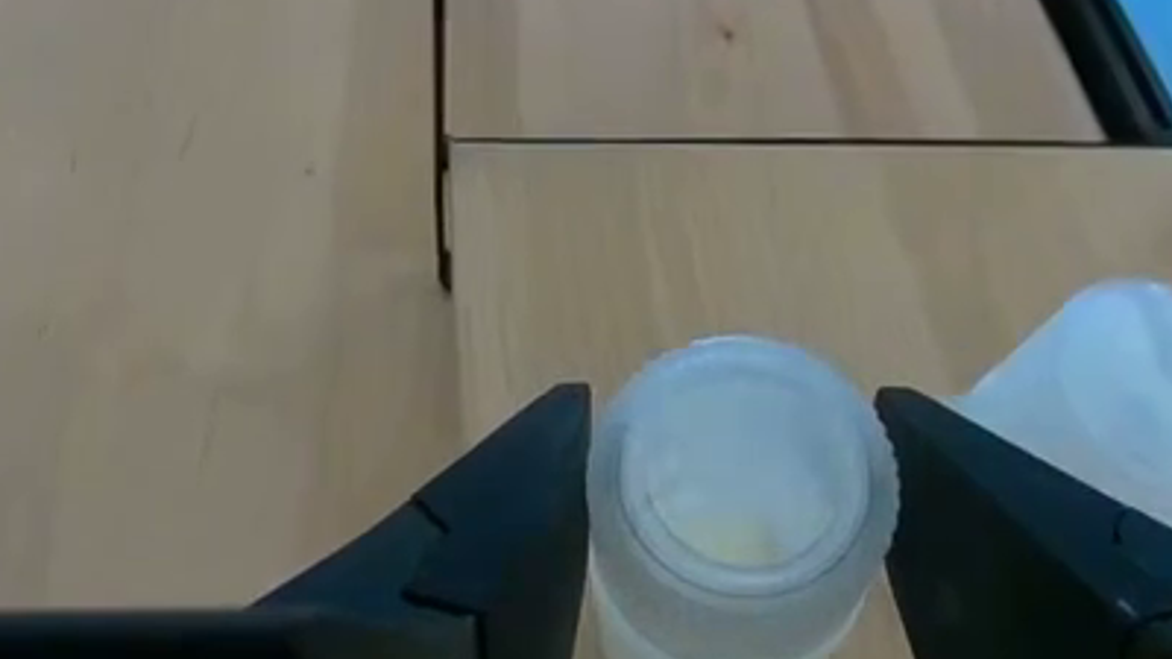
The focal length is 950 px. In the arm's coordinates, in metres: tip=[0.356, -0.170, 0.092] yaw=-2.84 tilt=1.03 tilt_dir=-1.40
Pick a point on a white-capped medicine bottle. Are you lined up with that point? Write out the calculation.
White-capped medicine bottle: pixel (728, 516)
Going straight down, the gripper lands at: (737, 440)
Gap right in the picture ≈ -0.004 m
Gap up in the picture ≈ -0.012 m
Picture right, in the arm's axes = (cos(yaw), sin(yaw)) = (cos(-2.84), sin(-2.84)) = (-0.955, -0.297)
Picture up, in the arm's axes = (-sin(yaw), cos(yaw)) = (0.297, -0.955)
Move = gap right × picture right + gap up × picture up = -0.004 × (-0.955, -0.297) + (-0.012) × (0.297, -0.955) = (0.000, 0.013) m
New position = tip + move = (0.356, -0.170) + (0.000, 0.013) = (0.356, -0.157) m
Length of the move = √(0.000² + 0.013²) = 0.013 m
Lined up (within 0.02 m)? 0.013 < 0.02, so yes
